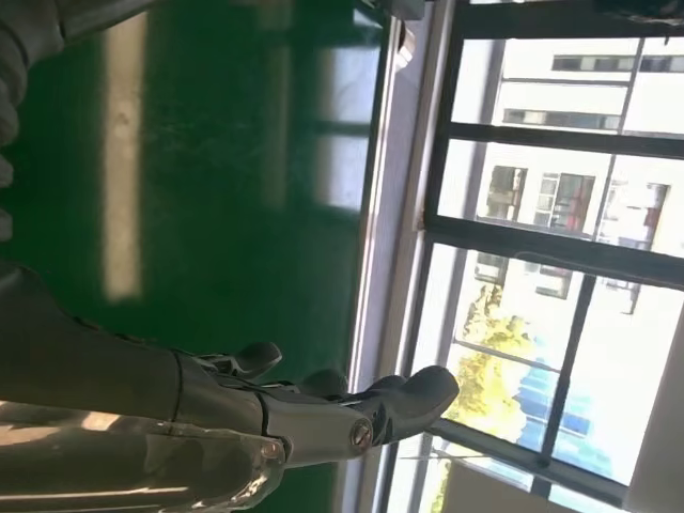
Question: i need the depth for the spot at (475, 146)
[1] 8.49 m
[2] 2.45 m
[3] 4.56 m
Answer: [2] 2.45 m

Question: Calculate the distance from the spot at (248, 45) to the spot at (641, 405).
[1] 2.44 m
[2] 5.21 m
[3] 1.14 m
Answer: [1] 2.44 m

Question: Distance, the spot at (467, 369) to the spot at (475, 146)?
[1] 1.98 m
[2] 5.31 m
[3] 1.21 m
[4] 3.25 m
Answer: [3] 1.21 m

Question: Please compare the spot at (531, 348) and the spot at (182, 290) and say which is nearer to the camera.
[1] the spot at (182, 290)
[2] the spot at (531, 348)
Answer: [1] the spot at (182, 290)

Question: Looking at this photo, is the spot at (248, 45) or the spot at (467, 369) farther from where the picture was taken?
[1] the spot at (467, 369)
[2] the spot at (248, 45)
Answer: [1] the spot at (467, 369)

